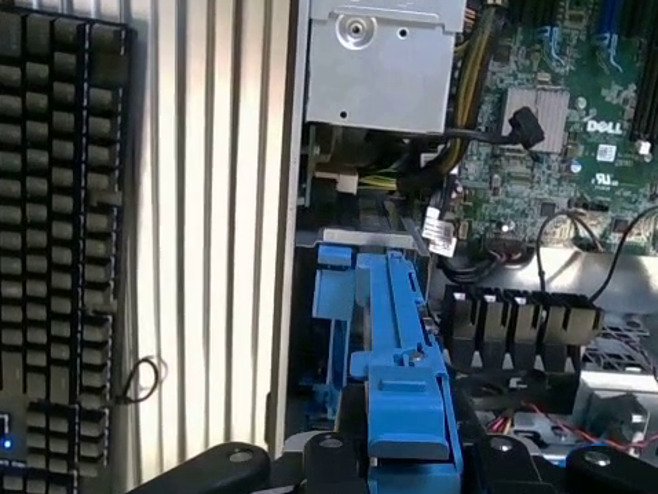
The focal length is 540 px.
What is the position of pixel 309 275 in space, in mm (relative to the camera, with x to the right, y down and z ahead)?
(-10, 15, 282)

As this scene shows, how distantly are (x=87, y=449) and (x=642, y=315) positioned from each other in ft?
1.54

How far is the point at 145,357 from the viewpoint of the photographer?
466 millimetres

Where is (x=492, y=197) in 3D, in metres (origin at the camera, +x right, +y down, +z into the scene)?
(0.123, -0.037, 0.400)

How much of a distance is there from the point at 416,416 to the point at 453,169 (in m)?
0.25

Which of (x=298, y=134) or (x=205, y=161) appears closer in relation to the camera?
(x=298, y=134)

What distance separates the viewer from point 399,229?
1.041 ft

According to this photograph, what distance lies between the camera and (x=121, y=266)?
0.42 metres

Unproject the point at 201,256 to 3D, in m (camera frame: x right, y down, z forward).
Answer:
(-0.101, 0.008, 0.441)

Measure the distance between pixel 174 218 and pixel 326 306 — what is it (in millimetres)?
204

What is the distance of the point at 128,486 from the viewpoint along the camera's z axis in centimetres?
50.0

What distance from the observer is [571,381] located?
0.35 meters

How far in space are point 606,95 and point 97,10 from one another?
1.211ft

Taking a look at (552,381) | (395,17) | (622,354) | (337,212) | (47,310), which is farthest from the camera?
(47,310)

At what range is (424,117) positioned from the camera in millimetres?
242

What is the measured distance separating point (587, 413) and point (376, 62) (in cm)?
27.0

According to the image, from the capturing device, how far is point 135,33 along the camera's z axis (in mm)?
389

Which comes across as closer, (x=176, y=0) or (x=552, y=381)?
(x=552, y=381)

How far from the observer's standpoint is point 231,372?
465 millimetres

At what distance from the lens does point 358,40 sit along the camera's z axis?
0.23 m

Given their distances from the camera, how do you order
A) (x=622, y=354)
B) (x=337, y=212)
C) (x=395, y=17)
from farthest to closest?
(x=622, y=354) → (x=337, y=212) → (x=395, y=17)

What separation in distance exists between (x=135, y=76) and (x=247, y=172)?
106 millimetres

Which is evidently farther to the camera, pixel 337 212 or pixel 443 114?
pixel 337 212
